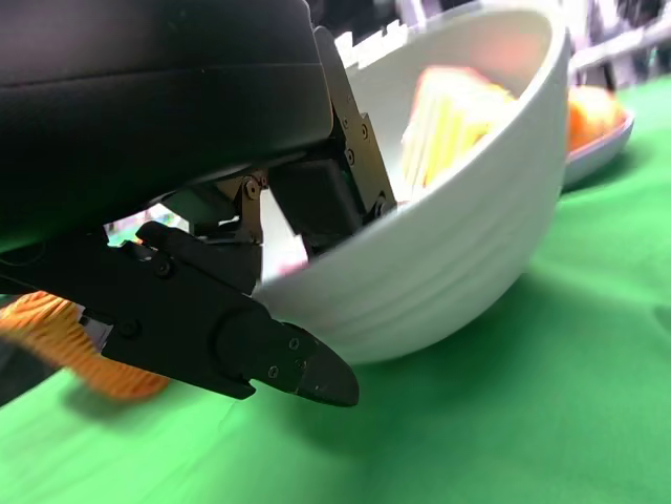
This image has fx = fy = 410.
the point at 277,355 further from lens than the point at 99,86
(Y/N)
Y
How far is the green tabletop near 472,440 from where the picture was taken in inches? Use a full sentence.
From where the picture was taken, the green tabletop near 472,440 is about 5.2 inches away.
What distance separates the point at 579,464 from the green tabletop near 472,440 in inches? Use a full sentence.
The direct distance between the point at 579,464 and the green tabletop near 472,440 works out to 1.2 inches.
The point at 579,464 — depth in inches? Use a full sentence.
Measured from the camera, the point at 579,464 is 4.3 inches away.
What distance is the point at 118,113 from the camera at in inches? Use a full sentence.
In camera coordinates, the point at 118,113 has a depth of 2.5 inches.
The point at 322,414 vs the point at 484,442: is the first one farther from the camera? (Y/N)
Y
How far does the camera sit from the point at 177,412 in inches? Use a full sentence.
From where the picture was taken, the point at 177,412 is about 9.1 inches away.
